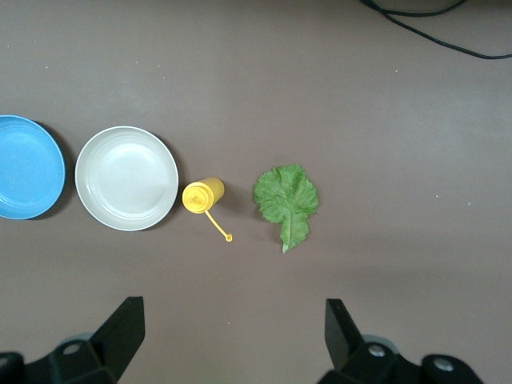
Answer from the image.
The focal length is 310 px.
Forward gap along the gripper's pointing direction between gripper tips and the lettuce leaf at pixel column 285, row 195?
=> 16.8 in
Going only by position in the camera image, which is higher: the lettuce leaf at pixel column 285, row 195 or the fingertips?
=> The lettuce leaf at pixel column 285, row 195
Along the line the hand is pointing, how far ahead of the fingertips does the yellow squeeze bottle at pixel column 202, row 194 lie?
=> 11.5 in
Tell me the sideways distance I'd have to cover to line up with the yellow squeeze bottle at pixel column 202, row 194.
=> Left: 2.7 in
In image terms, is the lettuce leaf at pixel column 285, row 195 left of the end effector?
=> No
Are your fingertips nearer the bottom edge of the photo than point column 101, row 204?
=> Yes
